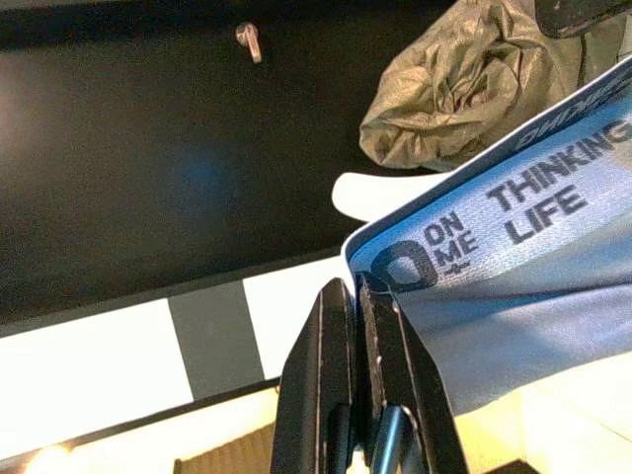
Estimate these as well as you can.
How far is the surface at x=455, y=240 located from the surface at x=384, y=223, in centimetres?
-> 2.8 cm
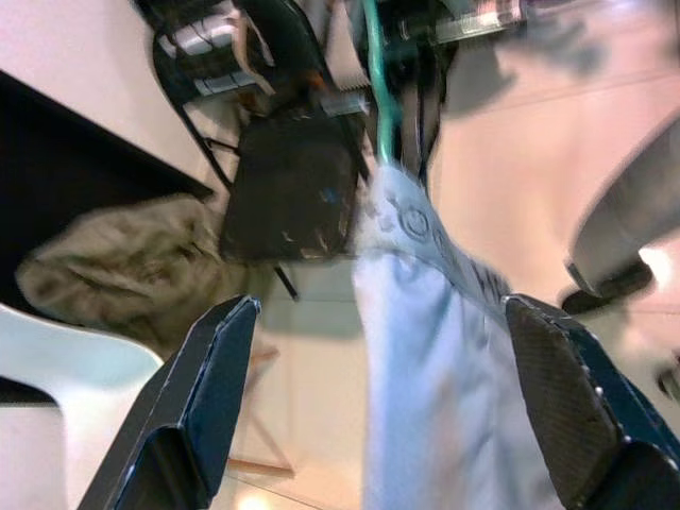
How far is the surface at x=74, y=247 located from the surface at x=159, y=445?
(A) 68.7 cm (B) 122.3 cm
-> (B)
